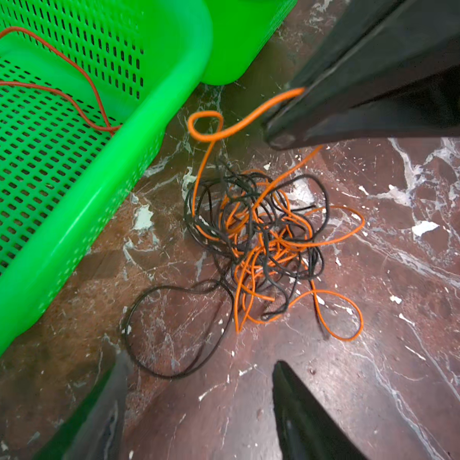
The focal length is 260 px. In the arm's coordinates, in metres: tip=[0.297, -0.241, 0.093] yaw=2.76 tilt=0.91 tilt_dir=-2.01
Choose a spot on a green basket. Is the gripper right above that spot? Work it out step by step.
Green basket: at (44, 178)
Going straight down, the gripper lands at: (188, 369)
Error right in the picture ≈ -0.114 m
Error up in the picture ≈ 0.127 m
Picture right, in the arm's axes = (cos(yaw), sin(yaw)) = (cos(2.76), sin(2.76)) = (-0.928, 0.372)
Picture up, in the arm's axes = (-sin(yaw), cos(yaw)) = (-0.372, -0.928)
Move = error right * picture right + error up * picture up = -0.114 * (-0.928, 0.372) + 0.127 * (-0.372, -0.928) = (0.059, -0.160) m
Goal = tip + move = (0.297, -0.241) + (0.059, -0.160) = (0.356, -0.401) m
Distance to move = sqrt(0.059^2 + (-0.160)^2) = 0.171 m
Lined up (within 0.02 m)? 0.171 >= 0.02, so no
